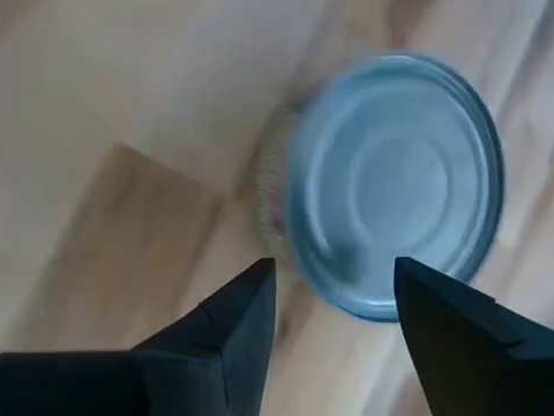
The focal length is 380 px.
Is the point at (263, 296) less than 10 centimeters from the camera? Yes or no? Yes
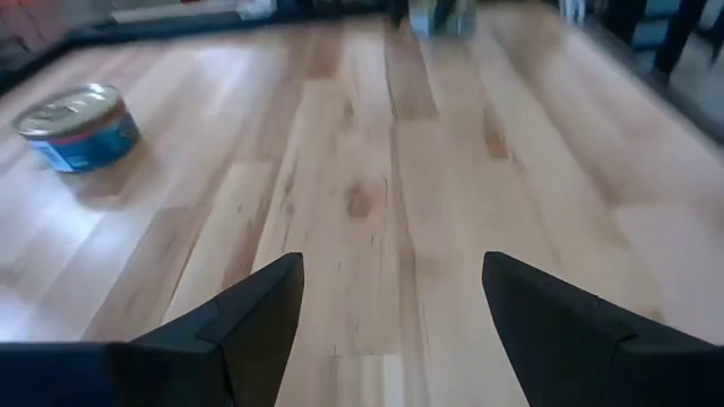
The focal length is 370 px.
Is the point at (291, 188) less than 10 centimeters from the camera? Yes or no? No
